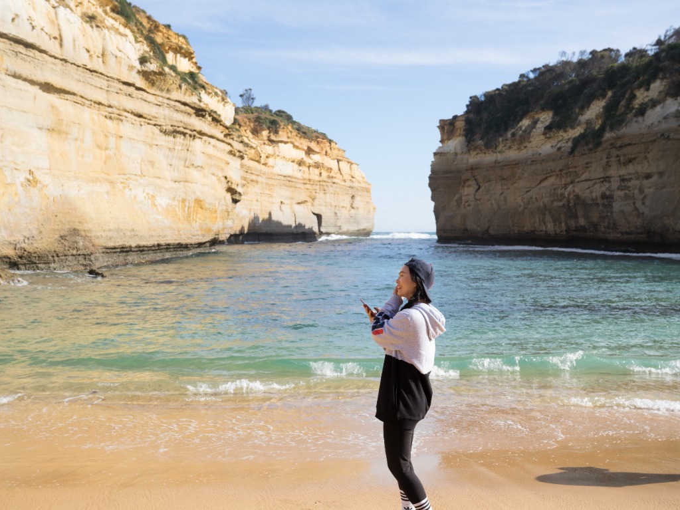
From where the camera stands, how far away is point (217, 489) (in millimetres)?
3652

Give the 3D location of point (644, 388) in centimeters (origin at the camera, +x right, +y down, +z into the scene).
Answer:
(331, 145, 608)

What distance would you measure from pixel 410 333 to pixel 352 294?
1099 cm

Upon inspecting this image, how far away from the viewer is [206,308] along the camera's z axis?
1112cm

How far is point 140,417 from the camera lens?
200 inches

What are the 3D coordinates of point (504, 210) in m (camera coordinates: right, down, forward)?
(11.04, -3.00, 37.63)

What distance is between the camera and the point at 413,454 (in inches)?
168

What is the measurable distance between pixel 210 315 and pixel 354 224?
60717 mm

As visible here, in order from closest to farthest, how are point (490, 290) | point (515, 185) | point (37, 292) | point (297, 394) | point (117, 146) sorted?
1. point (297, 394)
2. point (37, 292)
3. point (490, 290)
4. point (117, 146)
5. point (515, 185)

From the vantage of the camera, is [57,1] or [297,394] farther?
[57,1]

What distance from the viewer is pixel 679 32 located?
29276 millimetres

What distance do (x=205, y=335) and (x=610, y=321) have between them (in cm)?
700

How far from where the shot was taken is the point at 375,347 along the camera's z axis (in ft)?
26.4

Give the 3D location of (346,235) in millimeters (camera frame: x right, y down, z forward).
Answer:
(823, -2472, 69313)

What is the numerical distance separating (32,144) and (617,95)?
2684cm

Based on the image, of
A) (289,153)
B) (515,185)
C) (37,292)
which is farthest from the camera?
(289,153)

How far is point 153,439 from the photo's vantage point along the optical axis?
15.0ft

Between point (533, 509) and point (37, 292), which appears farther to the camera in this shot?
point (37, 292)

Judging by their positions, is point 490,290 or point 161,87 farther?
point 161,87

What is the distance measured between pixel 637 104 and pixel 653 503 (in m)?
27.7

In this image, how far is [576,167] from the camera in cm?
3087

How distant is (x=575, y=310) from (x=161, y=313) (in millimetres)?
8072

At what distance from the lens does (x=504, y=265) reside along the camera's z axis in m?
21.9
